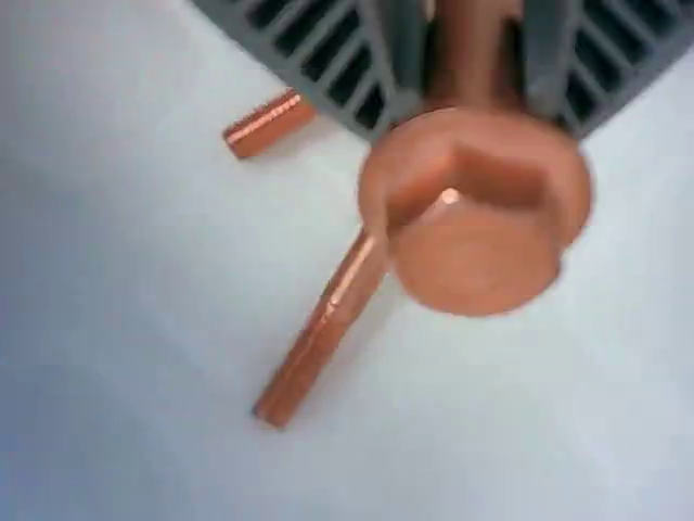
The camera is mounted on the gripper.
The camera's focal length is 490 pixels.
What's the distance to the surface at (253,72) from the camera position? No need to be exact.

Approx. 9 in.

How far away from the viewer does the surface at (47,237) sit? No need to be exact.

Approx. 9 in.

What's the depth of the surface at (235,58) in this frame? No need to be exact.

Approx. 9 in.

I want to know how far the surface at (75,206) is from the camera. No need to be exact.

Approx. 9 in.

